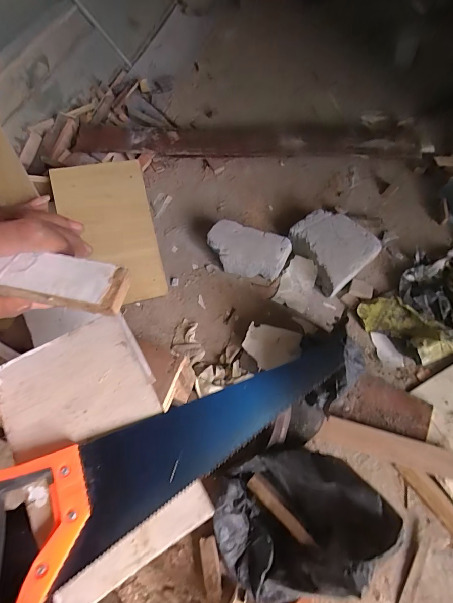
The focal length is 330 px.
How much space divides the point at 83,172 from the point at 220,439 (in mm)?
815

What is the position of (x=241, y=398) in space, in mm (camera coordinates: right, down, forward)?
(17, 109, 364)

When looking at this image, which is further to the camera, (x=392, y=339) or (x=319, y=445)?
(x=392, y=339)

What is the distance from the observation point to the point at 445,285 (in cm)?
82.3

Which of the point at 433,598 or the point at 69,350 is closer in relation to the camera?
the point at 69,350

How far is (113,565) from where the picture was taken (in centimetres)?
29.4

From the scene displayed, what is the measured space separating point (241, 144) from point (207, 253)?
0.392 metres

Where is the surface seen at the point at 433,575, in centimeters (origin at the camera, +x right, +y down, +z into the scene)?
(37.4, 49.8, 59.2)

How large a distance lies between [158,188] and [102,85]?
566mm

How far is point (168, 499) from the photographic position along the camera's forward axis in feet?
1.037

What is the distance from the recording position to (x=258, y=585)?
0.561m

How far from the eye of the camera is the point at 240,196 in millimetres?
1001

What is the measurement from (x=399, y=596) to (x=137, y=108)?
4.931 ft

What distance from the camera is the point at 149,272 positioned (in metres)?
0.829

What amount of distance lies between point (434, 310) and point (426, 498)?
416mm

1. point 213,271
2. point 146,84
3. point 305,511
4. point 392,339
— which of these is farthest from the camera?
point 146,84

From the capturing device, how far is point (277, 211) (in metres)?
0.985

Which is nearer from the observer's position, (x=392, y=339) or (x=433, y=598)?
(x=433, y=598)

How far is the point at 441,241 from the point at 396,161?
30.1 cm

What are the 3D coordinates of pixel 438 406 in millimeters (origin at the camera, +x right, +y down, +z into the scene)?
(455, 225, 700)

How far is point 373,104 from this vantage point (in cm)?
142.1

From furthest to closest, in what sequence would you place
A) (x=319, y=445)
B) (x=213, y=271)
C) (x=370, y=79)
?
(x=370, y=79), (x=213, y=271), (x=319, y=445)

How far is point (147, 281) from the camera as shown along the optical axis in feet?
2.735
